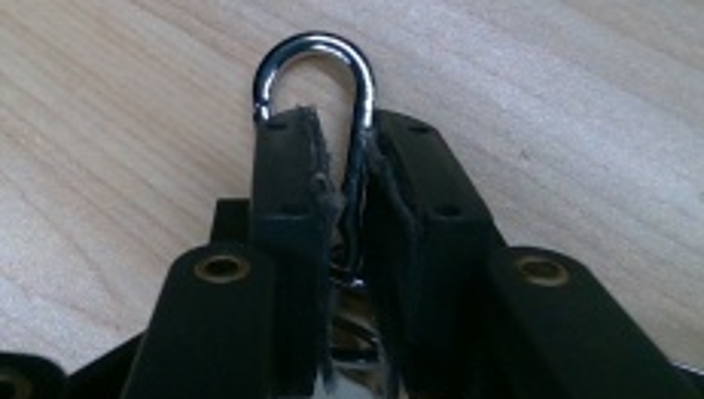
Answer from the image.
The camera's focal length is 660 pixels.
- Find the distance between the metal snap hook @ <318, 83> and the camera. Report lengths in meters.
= 0.120
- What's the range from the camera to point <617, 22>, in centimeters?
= 12.5
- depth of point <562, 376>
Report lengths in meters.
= 0.060
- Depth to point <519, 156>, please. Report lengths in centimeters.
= 12.2
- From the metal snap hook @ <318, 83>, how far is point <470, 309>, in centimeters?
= 5.7
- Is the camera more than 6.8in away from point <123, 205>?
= no
